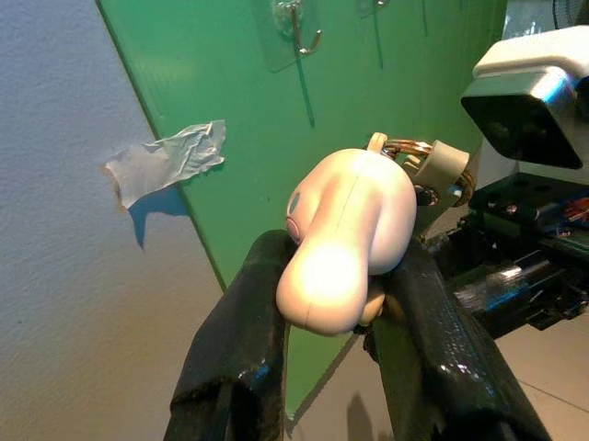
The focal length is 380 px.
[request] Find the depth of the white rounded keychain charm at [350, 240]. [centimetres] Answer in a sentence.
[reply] In camera coordinates, the white rounded keychain charm at [350, 240] has a depth of 6.9 cm.
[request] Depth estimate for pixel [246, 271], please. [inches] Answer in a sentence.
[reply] From the viewpoint of this photo, pixel [246, 271] is 3.2 in away.
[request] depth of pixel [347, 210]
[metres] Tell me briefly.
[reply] The distance between the lens and pixel [347, 210] is 0.071 m.
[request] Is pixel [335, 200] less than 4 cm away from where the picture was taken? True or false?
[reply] false
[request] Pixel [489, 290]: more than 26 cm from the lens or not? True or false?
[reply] false
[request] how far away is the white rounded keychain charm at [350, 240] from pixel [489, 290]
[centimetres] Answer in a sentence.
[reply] Measured point to point, pixel [489, 290] and the white rounded keychain charm at [350, 240] are 8.2 cm apart.
